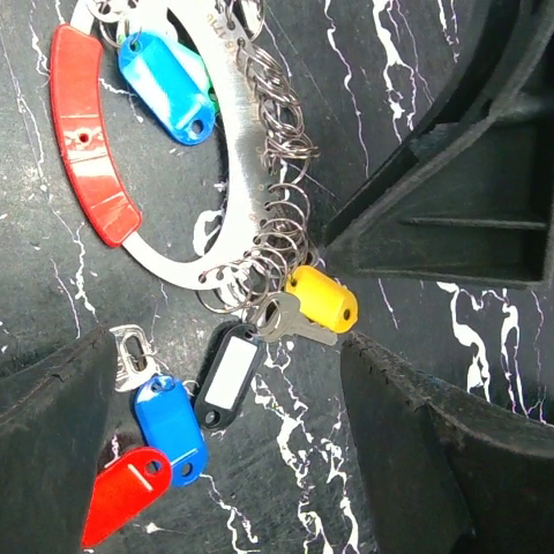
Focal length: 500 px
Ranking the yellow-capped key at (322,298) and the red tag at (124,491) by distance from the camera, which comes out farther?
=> The yellow-capped key.
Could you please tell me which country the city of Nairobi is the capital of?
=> Kenya
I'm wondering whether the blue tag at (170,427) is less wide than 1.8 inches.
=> Yes.
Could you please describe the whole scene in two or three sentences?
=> A large metal key ring with many small wire loops lies on a dark, marble-patterned surface with white veins. Colourful plastic key tags and at least one metal key are on or near it. Black gripper parts reach into the view from the edges.
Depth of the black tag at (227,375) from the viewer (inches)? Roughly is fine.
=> Approx. 8 inches.
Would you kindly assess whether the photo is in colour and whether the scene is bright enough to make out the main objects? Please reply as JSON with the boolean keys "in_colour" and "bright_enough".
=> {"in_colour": true, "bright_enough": true}
